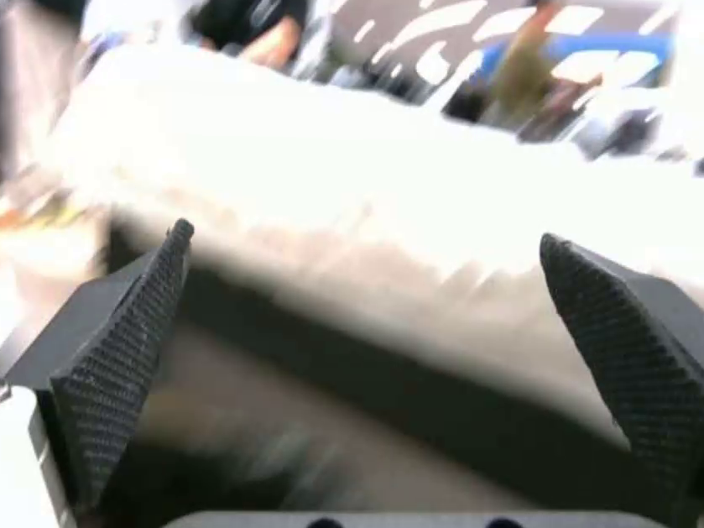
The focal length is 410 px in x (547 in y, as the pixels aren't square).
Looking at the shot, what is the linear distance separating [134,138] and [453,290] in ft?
1.65

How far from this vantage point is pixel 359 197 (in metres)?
0.55

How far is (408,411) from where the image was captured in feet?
1.75

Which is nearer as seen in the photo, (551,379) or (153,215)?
(551,379)

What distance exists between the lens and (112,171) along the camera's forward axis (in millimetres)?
617

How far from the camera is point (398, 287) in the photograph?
51.6 cm

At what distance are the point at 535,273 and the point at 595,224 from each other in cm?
9.0

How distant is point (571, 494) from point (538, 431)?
3.19 inches

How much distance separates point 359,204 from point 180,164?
273 millimetres

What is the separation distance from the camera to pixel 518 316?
46.3cm

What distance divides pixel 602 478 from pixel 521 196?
0.27m

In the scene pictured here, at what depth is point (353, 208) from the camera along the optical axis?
54.7 centimetres

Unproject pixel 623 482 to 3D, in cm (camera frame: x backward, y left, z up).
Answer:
(-47.7, -31.0, -18.7)

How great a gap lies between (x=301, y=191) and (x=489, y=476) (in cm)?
36.9

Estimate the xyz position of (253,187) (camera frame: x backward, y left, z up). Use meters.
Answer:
(-0.565, 0.138, 0.080)

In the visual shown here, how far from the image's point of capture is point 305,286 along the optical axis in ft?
1.79

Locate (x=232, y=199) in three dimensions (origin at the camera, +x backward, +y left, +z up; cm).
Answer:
(-56.5, 16.8, 6.8)

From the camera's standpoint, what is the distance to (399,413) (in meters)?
0.54

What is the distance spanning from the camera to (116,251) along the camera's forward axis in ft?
2.05
